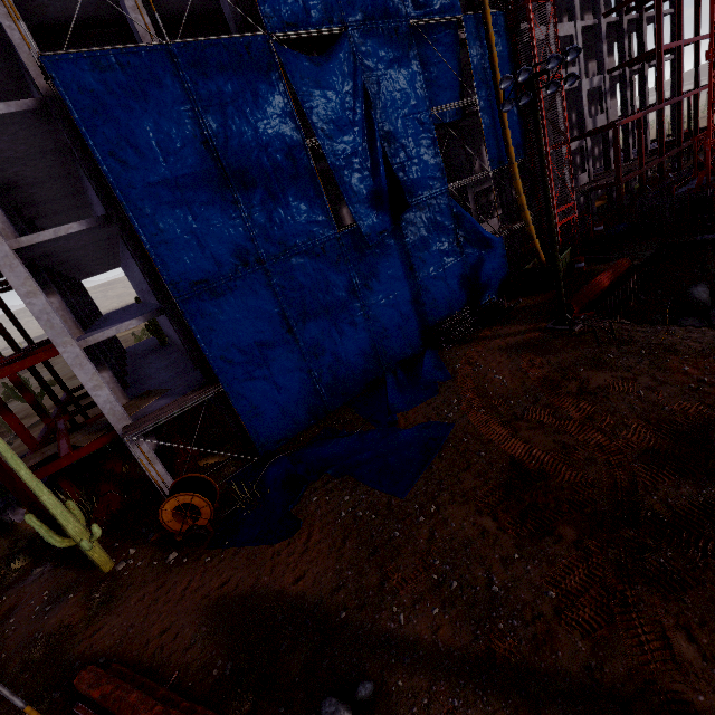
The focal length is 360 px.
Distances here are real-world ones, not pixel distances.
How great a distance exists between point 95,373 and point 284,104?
1352 centimetres

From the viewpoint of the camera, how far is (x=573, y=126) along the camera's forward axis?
120 feet

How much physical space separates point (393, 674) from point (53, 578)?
572 inches

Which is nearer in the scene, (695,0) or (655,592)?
(655,592)

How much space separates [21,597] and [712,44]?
44.8 meters

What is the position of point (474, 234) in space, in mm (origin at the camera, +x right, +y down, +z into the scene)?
(7149, -7559, 21891)

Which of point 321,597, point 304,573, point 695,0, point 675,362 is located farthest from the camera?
point 695,0

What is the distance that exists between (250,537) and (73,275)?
27.5 meters

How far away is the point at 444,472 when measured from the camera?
12133 mm

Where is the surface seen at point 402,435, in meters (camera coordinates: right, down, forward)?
(1.82, 3.12, 14.38)

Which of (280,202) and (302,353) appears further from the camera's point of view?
(302,353)

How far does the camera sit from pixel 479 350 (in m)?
19.1

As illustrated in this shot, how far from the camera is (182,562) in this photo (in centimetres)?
1249

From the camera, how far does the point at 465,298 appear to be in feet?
74.6

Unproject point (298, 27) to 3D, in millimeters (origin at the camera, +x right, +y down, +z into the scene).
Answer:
(-2453, -13808, 14953)

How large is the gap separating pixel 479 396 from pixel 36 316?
686 inches

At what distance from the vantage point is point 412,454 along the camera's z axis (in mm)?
13328

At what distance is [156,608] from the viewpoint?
1111 centimetres

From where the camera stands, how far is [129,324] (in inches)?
587

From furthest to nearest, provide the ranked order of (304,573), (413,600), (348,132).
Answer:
(348,132), (304,573), (413,600)

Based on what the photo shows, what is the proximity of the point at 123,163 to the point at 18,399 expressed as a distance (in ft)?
92.5

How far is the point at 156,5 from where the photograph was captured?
15844mm

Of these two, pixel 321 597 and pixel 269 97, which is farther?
pixel 269 97
